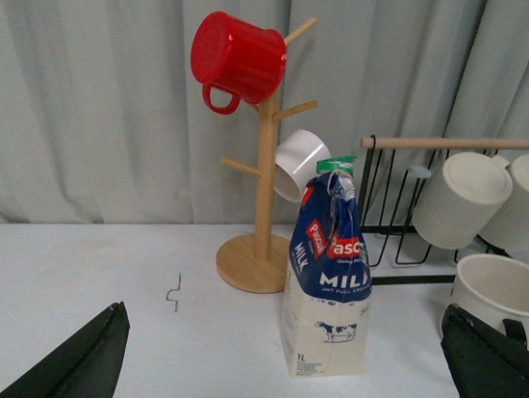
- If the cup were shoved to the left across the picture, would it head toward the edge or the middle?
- The middle
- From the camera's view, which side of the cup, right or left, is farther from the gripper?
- Right
